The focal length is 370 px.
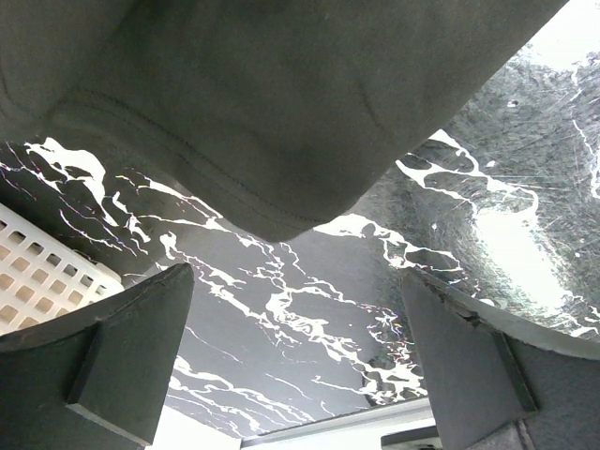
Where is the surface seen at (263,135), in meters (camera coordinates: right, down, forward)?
(-0.014, -0.034, 0.135)

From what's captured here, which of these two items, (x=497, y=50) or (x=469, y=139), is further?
(x=469, y=139)

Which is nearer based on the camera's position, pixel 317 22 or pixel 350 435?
pixel 317 22

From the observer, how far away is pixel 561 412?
0.199 ft

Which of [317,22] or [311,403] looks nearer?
[317,22]

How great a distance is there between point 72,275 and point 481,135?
22.5 cm

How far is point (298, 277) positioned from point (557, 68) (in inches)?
6.10

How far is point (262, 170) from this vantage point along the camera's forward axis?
14.1 cm

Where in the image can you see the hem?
[210, 176]

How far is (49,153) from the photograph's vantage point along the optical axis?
0.183m

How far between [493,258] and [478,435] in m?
0.118

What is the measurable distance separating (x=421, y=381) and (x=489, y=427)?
214 millimetres

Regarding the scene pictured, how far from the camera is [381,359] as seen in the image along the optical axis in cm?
26.5

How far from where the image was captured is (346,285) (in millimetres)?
216

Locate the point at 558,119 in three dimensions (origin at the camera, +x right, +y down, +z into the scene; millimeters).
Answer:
(96, -41, 135)

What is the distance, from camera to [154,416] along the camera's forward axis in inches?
4.44

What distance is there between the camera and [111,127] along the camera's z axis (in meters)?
0.144

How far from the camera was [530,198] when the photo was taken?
0.523 feet
